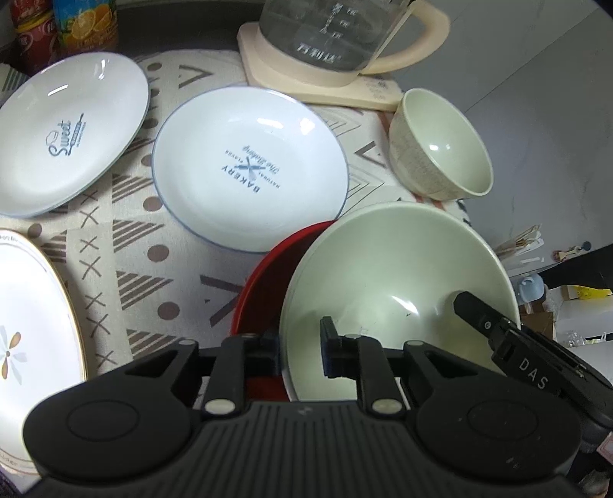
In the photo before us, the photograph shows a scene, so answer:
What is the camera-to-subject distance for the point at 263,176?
24.8cm

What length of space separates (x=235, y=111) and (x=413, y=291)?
0.727ft

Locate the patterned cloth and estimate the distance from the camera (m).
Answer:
[126,249], 0.192 m

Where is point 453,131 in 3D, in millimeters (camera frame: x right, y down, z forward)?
(199, -163, 313)

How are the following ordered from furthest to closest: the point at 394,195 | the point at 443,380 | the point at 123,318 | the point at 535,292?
the point at 535,292 > the point at 394,195 > the point at 123,318 > the point at 443,380

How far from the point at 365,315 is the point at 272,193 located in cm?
13.2

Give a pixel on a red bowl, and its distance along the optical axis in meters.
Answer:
(264,275), 0.158 meters

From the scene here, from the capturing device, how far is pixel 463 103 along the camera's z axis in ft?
2.302

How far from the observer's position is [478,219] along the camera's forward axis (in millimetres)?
836

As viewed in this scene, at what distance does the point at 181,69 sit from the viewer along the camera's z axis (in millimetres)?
247

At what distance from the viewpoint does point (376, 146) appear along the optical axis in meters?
0.318

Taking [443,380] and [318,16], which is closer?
[443,380]

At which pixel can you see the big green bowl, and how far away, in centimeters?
[399, 275], 18.5 centimeters

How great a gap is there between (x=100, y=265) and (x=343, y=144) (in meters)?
0.265

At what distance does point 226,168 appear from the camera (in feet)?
0.780

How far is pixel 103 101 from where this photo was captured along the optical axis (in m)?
0.204

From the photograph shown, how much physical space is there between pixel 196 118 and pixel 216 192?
7.2 centimetres

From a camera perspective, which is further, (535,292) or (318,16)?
(535,292)

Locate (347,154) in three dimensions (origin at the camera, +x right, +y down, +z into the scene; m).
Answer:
(0.049, -0.110, 0.294)

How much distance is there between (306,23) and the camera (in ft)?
0.665
